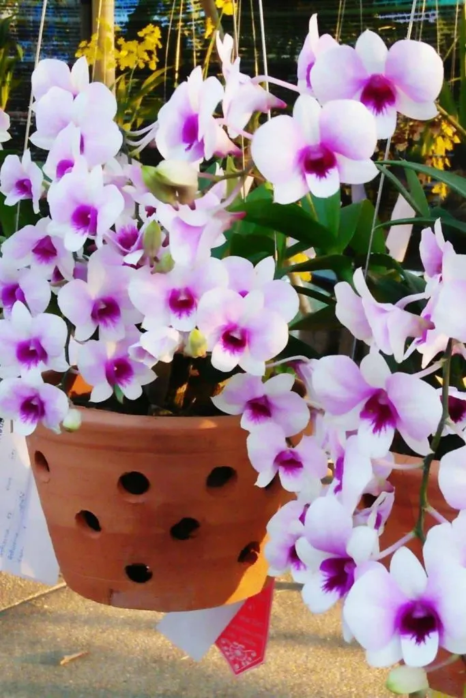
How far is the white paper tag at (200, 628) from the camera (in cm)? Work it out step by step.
Endpoints: (241, 602), (196, 661)
Real size ≈ 5.4 cm
Size in pixels = √((241 − 196)² + (661 − 602)²) = 74 px
Focal length ≈ 1810 px
Depth = focal length × real size / size in pixels = 1810 × 5.4 / 74 = 132.1 cm
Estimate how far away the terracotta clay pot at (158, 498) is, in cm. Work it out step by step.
Endpoints: (39, 496), (288, 496)
Real size ≈ 16.7 cm
Size in pixels = 288 − 39 = 249 px
Depth = focal length × real size / size in pixels = 1810 × 16.7 / 249 = 121.4 cm
